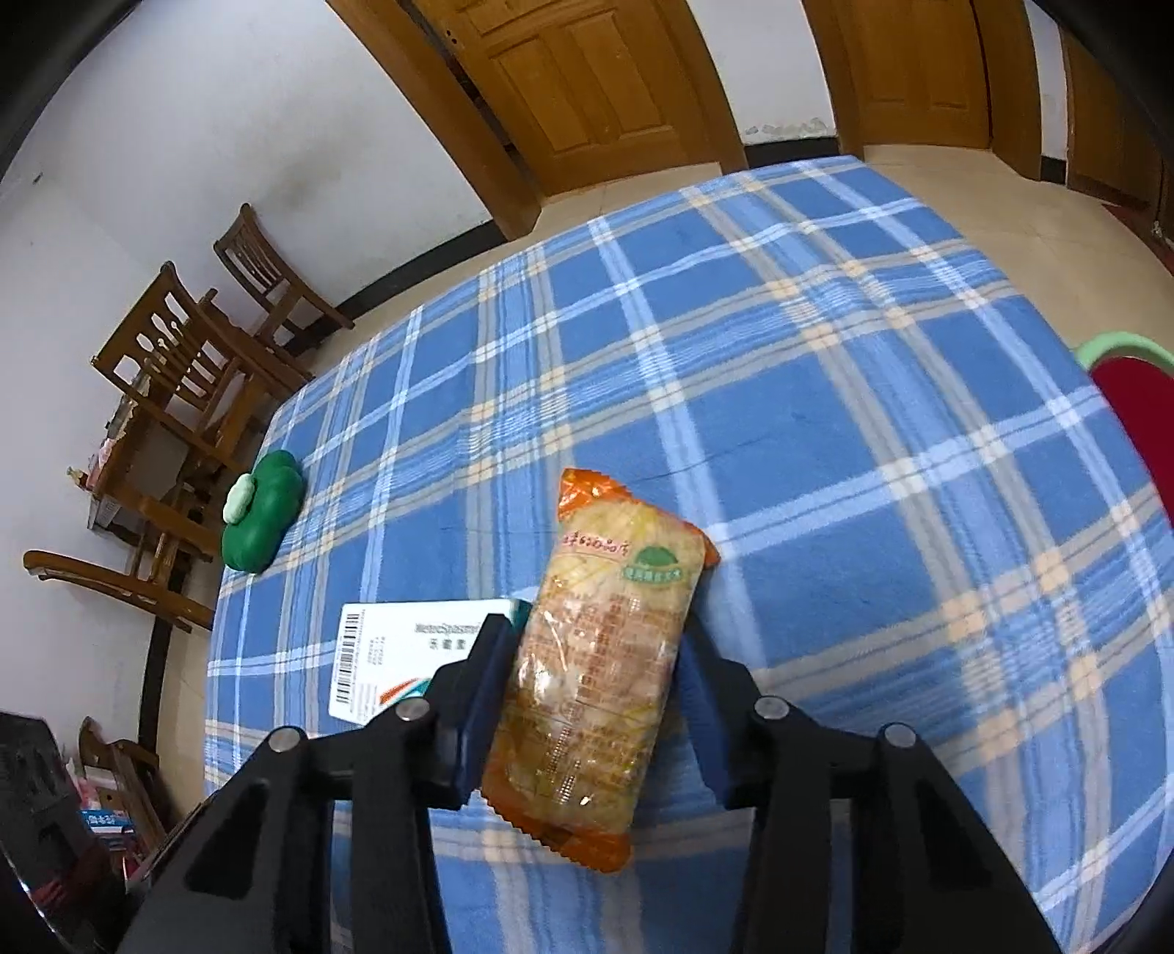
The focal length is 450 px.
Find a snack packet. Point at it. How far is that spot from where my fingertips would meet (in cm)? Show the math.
Where the fingertips would meet: pixel (592, 634), depth ≈ 12.9 cm
Snack packet: pixel (596, 654), depth ≈ 10.5 cm
Forward = object depth − fingertip depth = 10.5 − 12.9 = -2.4 cm
Right of the fingertips ≈ 0.1 cm
Down from the fingertips ≈ -0.2 cm
Total distance = √(forward² + right² + down²) = √((-2.4)² + 0.1² + (-0.2)²) = 2.4 cm
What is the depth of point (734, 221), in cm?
20.7
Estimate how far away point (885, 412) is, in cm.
12.7
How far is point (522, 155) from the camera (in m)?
1.47
